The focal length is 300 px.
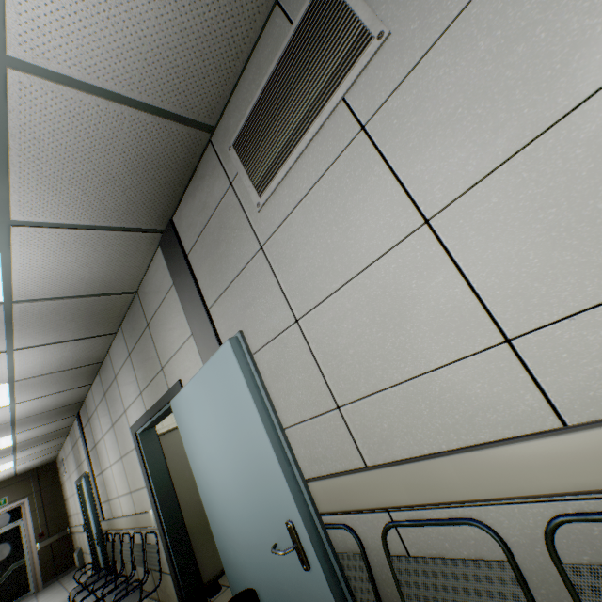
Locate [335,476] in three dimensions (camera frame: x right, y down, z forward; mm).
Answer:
(171, 872, 1496)

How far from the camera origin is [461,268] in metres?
1.05

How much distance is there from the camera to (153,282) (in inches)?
114

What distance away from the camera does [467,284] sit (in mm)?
1037

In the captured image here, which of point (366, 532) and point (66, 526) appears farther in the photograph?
point (66, 526)

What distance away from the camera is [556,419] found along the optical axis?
91cm

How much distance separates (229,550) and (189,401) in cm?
111

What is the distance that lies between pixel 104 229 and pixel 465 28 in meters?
2.40

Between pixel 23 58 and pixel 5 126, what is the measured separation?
1.19ft

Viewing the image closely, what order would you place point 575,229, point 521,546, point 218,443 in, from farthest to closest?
point 218,443 → point 521,546 → point 575,229

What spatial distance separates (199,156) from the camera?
80.4 inches

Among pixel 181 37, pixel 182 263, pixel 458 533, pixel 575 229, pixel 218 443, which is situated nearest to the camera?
pixel 575 229

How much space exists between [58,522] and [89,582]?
674 centimetres

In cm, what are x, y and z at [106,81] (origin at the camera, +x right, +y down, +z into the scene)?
(-93, -105, 144)

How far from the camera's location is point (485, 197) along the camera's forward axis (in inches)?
38.3

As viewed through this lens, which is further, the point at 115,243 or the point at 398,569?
the point at 115,243

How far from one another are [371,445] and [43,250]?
2.53 metres

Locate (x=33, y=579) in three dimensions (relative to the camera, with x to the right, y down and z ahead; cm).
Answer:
(-778, 811, 875)

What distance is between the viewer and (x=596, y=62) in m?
0.78

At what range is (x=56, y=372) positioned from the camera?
4.09m

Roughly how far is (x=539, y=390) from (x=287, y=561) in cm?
152

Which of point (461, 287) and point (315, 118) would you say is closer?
point (461, 287)

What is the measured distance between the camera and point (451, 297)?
108 cm
